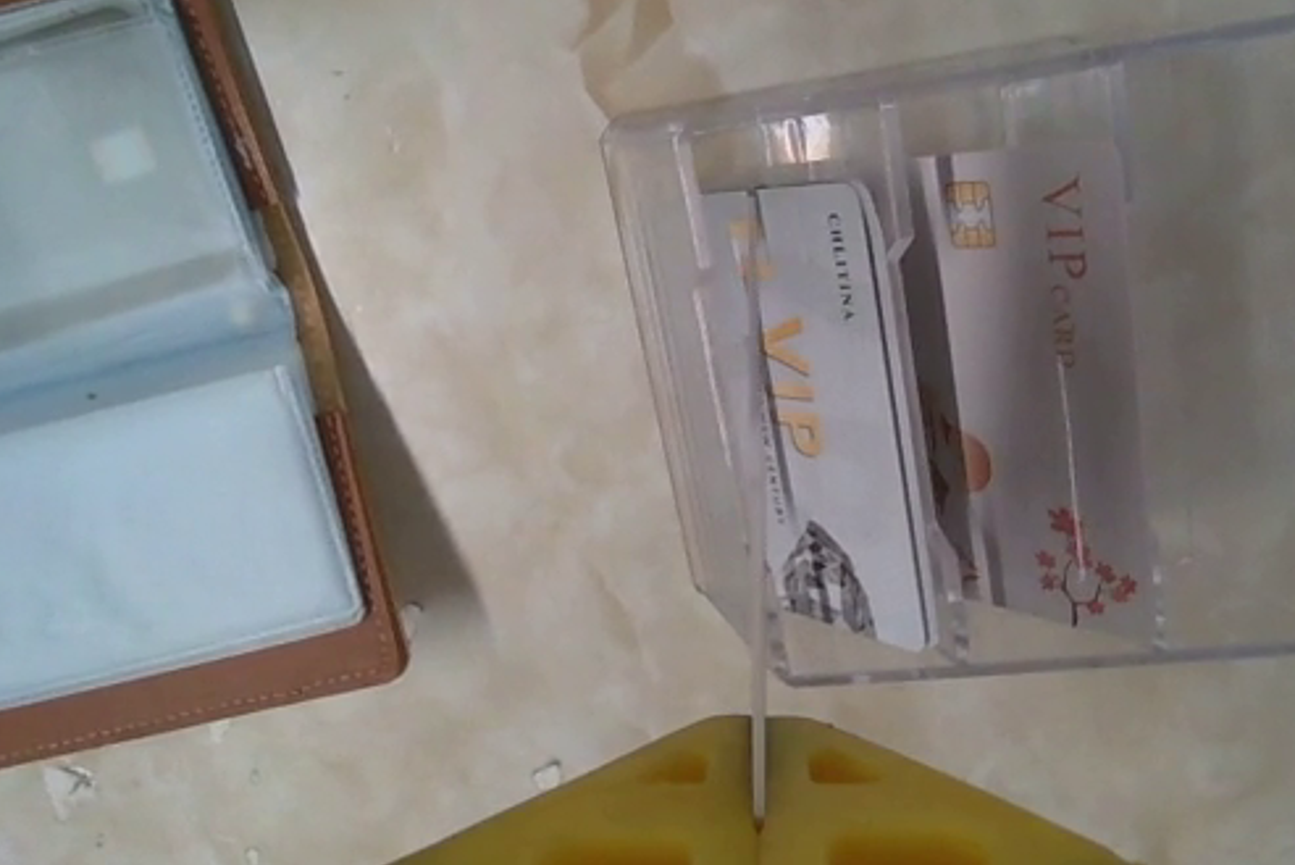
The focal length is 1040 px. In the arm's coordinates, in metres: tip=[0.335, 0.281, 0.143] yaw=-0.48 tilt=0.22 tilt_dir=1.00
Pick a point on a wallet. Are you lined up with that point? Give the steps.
Wallet: at (145, 542)
Where the gripper would land: (747, 437)
Gap right in the image ≈ -0.125 m
Gap up in the image ≈ -0.024 m
Image right, in the arm's axes = (cos(yaw), sin(yaw)) = (cos(-0.48), sin(-0.48)) = (0.887, -0.462)
Image up, in the arm's axes = (-sin(yaw), cos(yaw)) = (0.462, 0.887)
Move = gap right * image right + gap up * image up = -0.125 * (0.887, -0.462) + (-0.024) * (0.462, 0.887) = (-0.122, 0.036) m
Goal = tip + move = (0.335, 0.281) + (-0.122, 0.036) = (0.213, 0.317) m
Length of the move = sqrt((-0.122)^2 + 0.036^2) = 0.127 m
Lined up (within 0.02 m)? 0.127 >= 0.02, so no
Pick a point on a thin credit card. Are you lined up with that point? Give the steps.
Thin credit card: at (847, 561)
Where the gripper would land: (747, 437)
Gap right in the image ≈ 0.019 m
Gap up in the image ≈ -0.021 m
Image right, in the arm's axes = (cos(yaw), sin(yaw)) = (cos(-0.48), sin(-0.48)) = (0.887, -0.462)
Image up, in the arm's axes = (-sin(yaw), cos(yaw)) = (0.462, 0.887)
Move = gap right * image right + gap up * image up = 0.019 * (0.887, -0.462) + (-0.021) * (0.462, 0.887) = (0.007, -0.027) m
Goal = tip + move = (0.335, 0.281) + (0.007, -0.027) = (0.342, 0.254) m
Length of the move = sqrt(0.007^2 + (-0.027)^2) = 0.028 m
Lined up (within 0.02 m)? 0.028 >= 0.02, so no
